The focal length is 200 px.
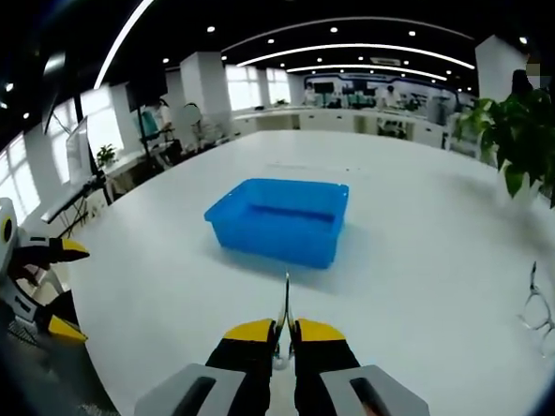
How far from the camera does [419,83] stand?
3.45 m

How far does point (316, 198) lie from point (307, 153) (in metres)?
0.36

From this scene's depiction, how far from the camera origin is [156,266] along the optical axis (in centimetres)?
24.0

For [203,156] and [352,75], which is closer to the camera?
[203,156]

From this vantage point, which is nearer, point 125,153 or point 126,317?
point 126,317

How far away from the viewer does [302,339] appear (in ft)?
0.24

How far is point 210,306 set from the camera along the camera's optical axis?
0.593ft

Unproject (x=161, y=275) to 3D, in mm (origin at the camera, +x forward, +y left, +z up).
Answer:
(224, 158, -88)

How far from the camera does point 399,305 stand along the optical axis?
0.494 ft

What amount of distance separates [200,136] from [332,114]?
5.523 ft

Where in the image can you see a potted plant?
[524, 143]

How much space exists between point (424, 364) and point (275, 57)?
6.55 m

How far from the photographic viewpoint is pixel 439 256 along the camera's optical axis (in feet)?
0.62

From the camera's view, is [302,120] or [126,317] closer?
[126,317]

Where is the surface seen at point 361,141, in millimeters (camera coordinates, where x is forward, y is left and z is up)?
(733, -342, 282)

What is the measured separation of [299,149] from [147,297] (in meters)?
0.62

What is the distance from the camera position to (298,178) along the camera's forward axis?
0.44 metres

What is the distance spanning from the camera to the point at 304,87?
18.370 feet

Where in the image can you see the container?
[278, 218]
